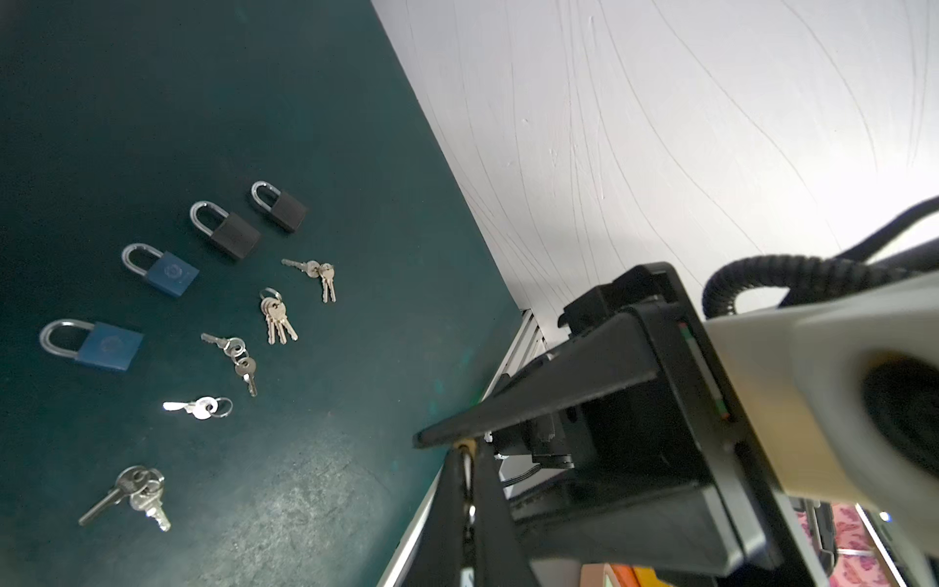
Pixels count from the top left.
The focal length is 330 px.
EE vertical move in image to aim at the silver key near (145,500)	Down.
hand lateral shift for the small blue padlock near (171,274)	Left 213 millimeters.
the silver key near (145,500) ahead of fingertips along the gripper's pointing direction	68 millimeters.
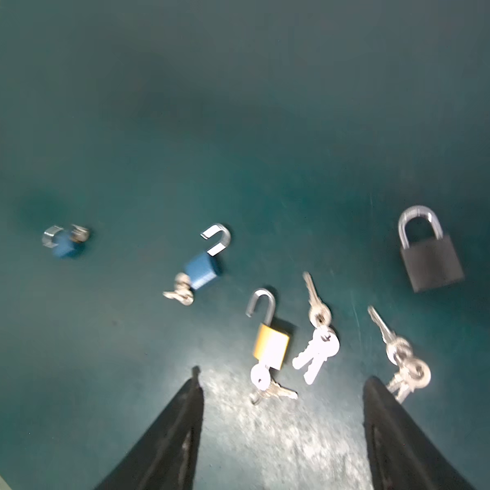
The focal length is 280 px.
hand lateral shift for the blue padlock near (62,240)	Left 241 millimeters.
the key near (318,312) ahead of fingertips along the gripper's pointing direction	102 millimeters.
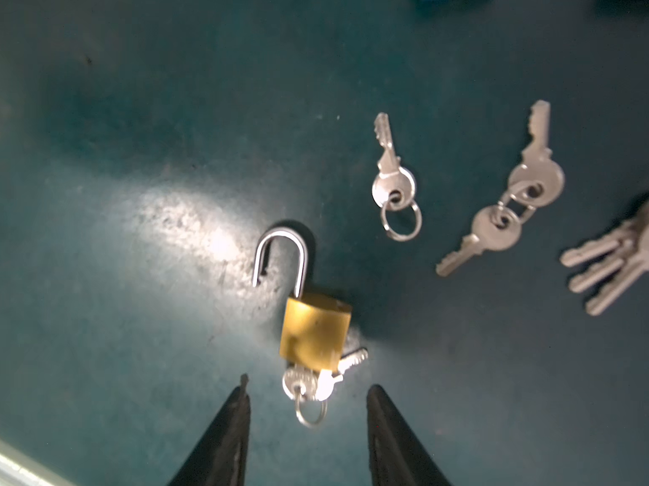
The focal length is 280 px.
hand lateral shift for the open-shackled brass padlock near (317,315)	Right 4 millimeters.
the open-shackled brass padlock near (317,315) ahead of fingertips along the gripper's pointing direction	19 millimeters.
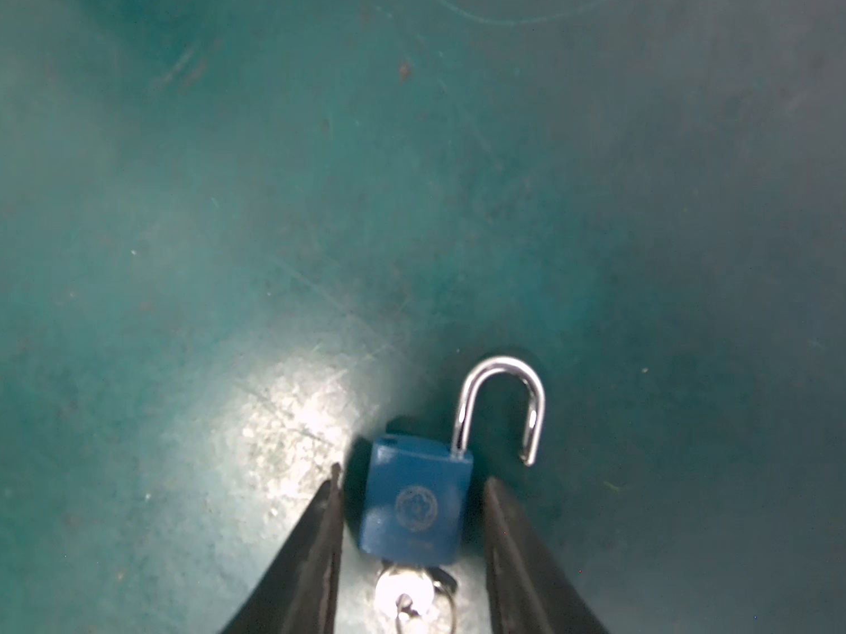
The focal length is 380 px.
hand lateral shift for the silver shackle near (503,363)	Right 24 millimeters.
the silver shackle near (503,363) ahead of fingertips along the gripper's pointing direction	16 millimeters.
